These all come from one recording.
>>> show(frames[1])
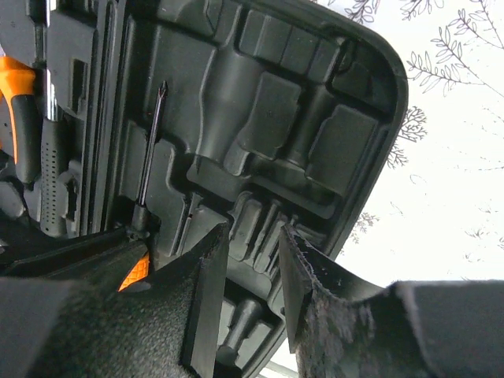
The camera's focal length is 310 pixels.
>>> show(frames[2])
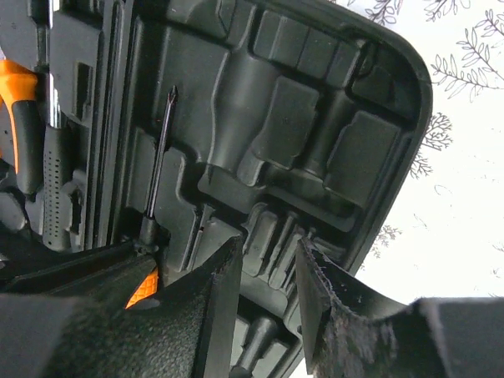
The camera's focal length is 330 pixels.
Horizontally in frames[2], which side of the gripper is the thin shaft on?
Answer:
left
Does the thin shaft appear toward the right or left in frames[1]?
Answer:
left
